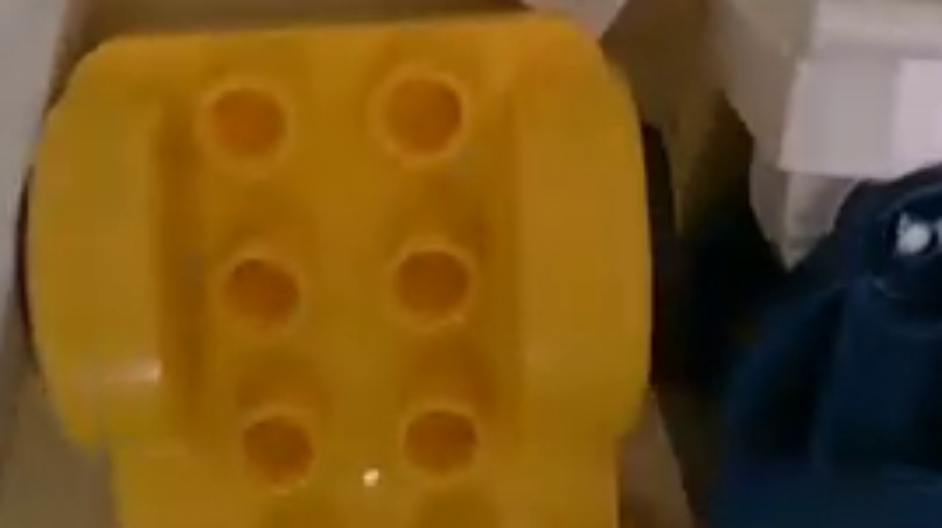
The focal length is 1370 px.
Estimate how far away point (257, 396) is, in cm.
13.9
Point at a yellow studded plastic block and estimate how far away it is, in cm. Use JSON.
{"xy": [344, 267], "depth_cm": 13.6}
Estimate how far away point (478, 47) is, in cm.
13.3
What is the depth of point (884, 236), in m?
0.124
